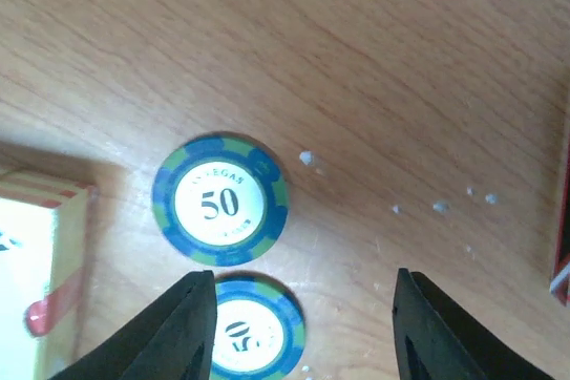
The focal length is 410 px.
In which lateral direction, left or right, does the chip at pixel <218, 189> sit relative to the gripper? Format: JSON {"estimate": "left"}
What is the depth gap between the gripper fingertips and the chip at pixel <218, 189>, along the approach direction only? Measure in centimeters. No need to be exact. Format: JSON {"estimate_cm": 3}
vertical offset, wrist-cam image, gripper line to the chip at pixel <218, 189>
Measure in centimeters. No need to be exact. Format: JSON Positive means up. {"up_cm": 1}
